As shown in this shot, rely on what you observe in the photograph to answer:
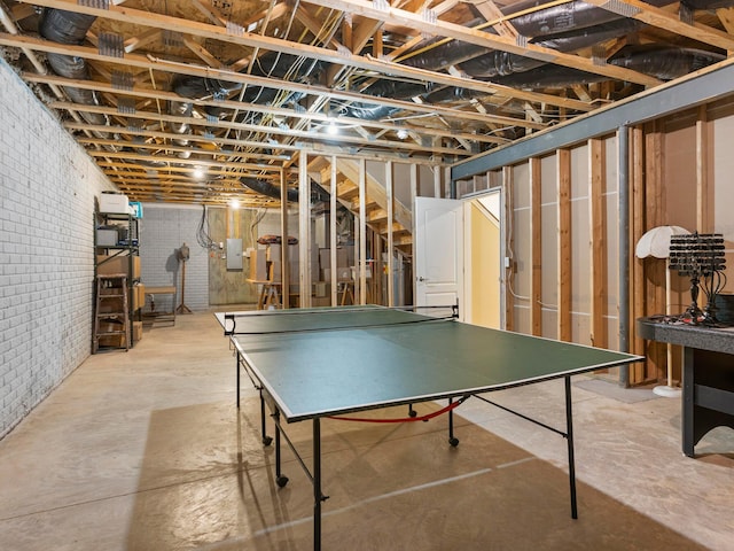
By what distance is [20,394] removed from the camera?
3.25 meters

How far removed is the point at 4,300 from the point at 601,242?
17.3 feet

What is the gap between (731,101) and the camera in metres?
3.50

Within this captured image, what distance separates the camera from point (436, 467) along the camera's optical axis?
2.48 meters

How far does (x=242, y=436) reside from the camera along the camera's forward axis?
297cm

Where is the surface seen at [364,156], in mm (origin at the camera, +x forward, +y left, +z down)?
(6000, 41, -1683)

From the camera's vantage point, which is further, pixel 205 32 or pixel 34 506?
pixel 205 32

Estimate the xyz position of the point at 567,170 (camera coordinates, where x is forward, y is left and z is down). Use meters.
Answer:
(4.83, -2.29, -1.20)

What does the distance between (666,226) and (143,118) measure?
5.34 meters

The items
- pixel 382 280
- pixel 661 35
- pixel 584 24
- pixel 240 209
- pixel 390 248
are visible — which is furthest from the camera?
pixel 240 209

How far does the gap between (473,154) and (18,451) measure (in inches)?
228

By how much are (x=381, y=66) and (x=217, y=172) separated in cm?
473

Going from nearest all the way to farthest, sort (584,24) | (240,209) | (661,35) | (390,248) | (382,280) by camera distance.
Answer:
(584,24)
(661,35)
(390,248)
(382,280)
(240,209)

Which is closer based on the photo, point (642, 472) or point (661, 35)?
point (642, 472)

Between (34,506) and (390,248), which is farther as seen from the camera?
(390,248)

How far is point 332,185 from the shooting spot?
19.3 ft

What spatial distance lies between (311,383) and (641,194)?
3.93 meters

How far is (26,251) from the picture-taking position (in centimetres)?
347

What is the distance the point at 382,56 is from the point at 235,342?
237 cm

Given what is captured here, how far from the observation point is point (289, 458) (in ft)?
8.57

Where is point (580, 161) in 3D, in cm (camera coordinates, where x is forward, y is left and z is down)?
(473, -239, -128)

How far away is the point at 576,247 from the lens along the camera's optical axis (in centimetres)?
479

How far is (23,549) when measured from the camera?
1.81 m
